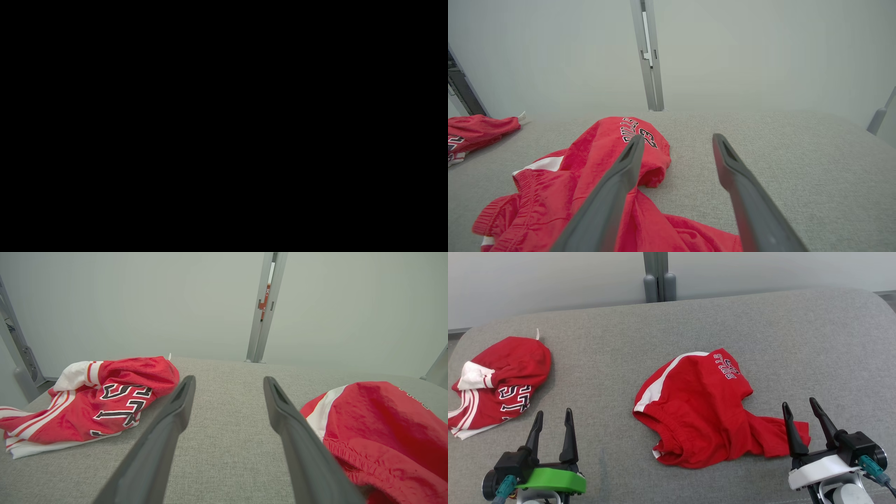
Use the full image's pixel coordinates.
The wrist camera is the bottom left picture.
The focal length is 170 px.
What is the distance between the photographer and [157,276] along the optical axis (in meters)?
0.607

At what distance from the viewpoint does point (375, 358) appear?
0.818 m

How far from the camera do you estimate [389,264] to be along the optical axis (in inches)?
24.25

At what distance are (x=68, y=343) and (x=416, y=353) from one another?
1.637 meters

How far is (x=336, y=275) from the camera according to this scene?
630mm

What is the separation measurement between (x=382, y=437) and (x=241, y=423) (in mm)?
198

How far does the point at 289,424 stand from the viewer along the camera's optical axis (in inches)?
2.85

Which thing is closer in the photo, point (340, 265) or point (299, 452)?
point (299, 452)

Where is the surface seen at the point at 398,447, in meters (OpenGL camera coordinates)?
(0.235, -0.103, -0.218)

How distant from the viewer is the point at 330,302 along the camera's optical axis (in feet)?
2.230

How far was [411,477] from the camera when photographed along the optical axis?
0.552ft

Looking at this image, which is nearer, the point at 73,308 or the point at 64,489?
the point at 64,489

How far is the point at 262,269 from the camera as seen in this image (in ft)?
2.007

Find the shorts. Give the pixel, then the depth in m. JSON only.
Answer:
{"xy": [385, 434], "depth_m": 0.232}

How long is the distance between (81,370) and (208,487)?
21.5 centimetres

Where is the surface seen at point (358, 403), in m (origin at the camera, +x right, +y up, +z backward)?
(0.203, -0.047, -0.254)

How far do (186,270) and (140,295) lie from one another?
0.195m

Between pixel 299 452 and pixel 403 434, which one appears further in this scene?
pixel 403 434
